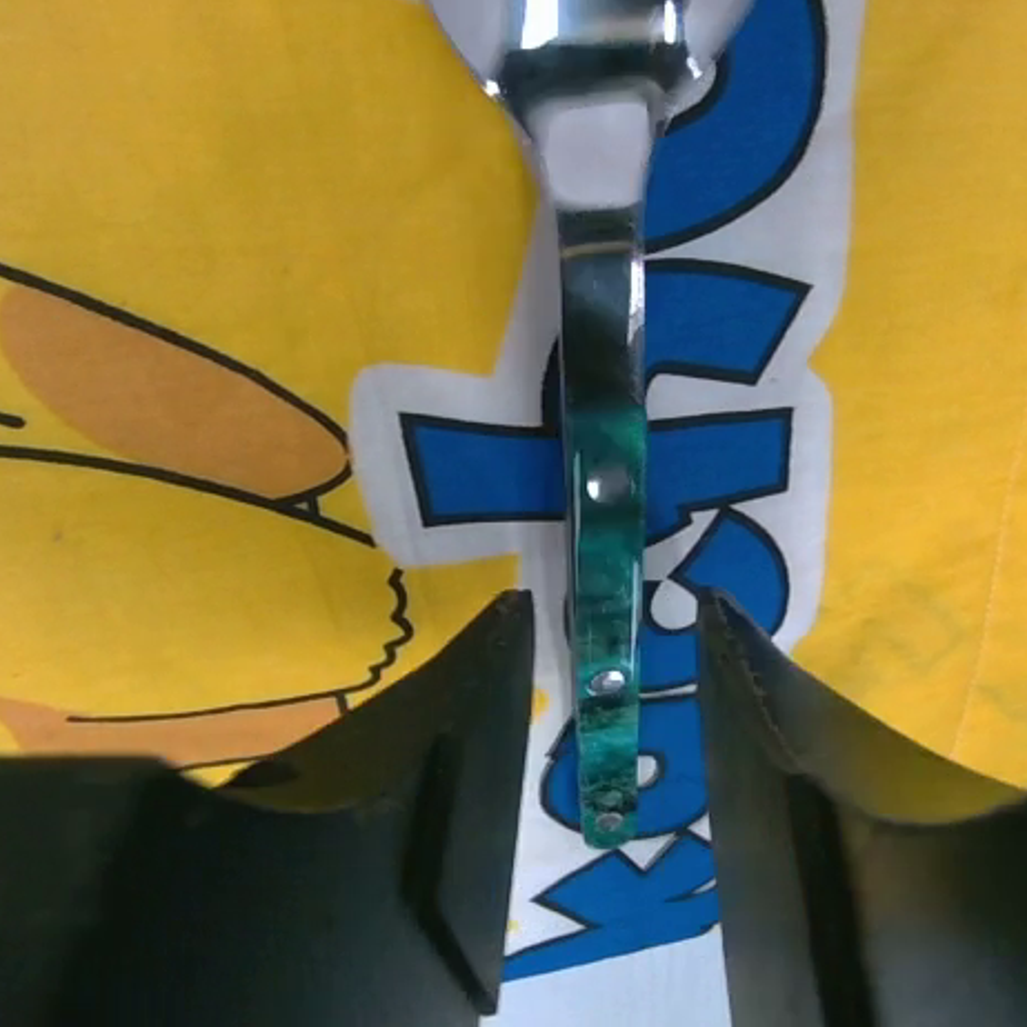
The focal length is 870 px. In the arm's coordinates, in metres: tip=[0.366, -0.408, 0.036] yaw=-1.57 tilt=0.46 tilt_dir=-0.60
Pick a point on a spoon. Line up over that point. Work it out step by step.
Spoon: pixel (590, 47)
Where the gripper would land: (610, 606)
Error right in the picture ≈ -0.004 m
Error up in the picture ≈ 0.086 m
Picture right, in the arm's axes = (cos(yaw), sin(yaw)) = (cos(-1.57), sin(-1.57)) = (0.001, -1.000)
Picture up, in the arm's axes = (-sin(yaw), cos(yaw)) = (1.000, 0.001)
Move = error right * picture right + error up * picture up = -0.004 * (0.001, -1.000) + 0.086 * (1.000, 0.001) = (0.086, 0.004) m
Target = tip + move = (0.366, -0.408) + (0.086, 0.004) = (0.452, -0.404) m
Length of the move = sqrt(0.086^2 + 0.004^2) = 0.086 m
Already lined up (within 0.02 m)? 0.086 >= 0.02, so no
